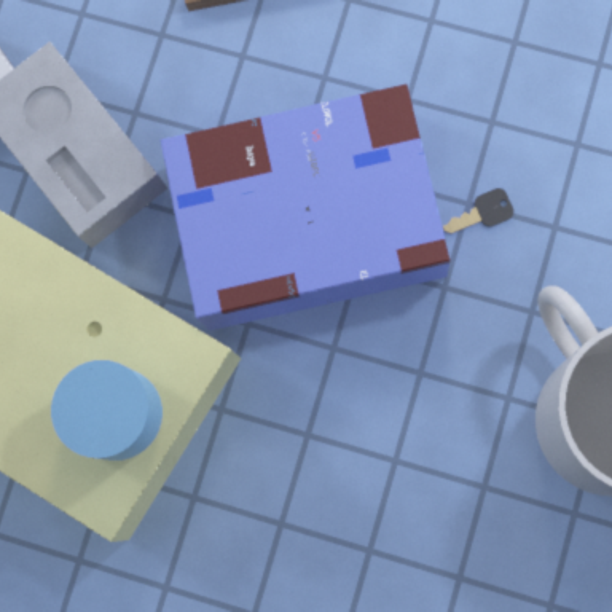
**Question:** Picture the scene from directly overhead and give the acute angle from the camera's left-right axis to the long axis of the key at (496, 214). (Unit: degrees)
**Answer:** 22°

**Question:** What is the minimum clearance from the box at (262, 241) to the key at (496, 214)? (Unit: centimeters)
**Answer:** 0.4 cm

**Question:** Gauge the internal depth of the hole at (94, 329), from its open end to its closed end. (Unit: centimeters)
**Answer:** 0.4 cm

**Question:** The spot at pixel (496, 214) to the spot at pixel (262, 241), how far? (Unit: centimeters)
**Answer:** 14.1 cm

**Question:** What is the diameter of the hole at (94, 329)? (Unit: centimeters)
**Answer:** 0.9 cm

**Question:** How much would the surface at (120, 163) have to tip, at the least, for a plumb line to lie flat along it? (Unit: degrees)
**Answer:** 90°

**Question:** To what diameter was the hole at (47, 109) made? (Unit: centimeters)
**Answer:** 2.9 cm

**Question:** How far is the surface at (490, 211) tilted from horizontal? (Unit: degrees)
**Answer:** 0°

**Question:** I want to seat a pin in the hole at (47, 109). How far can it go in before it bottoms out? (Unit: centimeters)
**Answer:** 0.3 cm

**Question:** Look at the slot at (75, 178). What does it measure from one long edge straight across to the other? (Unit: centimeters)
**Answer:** 1.4 cm

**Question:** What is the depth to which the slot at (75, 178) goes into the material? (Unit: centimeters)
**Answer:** 0.6 cm

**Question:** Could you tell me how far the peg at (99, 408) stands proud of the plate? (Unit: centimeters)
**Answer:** 3.6 cm

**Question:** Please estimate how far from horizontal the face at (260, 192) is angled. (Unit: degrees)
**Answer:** 0°

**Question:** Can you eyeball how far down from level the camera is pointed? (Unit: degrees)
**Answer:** 79°

